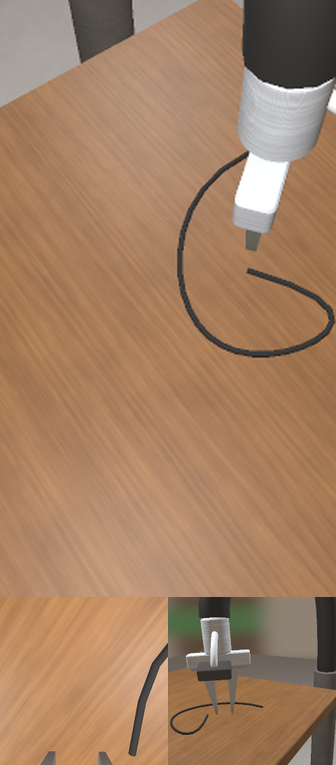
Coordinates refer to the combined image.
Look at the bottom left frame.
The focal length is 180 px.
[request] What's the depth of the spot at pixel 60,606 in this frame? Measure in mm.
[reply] 117 millimetres
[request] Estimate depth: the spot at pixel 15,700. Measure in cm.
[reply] 13.3 centimetres
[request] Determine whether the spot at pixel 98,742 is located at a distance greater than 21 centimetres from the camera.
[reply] no
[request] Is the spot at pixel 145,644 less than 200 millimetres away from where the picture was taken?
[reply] yes
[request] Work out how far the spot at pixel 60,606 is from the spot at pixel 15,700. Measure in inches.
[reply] 2.9 inches
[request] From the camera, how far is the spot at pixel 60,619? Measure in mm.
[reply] 119 millimetres
